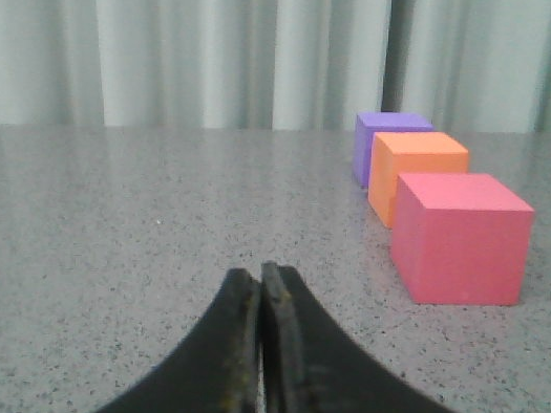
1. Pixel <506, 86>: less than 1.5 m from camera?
yes
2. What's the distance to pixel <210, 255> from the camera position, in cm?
35.6 cm
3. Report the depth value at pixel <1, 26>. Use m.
0.622 m
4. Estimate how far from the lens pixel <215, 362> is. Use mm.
75 mm
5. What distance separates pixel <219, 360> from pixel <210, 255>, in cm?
28.3 cm
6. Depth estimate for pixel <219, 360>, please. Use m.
0.076 m
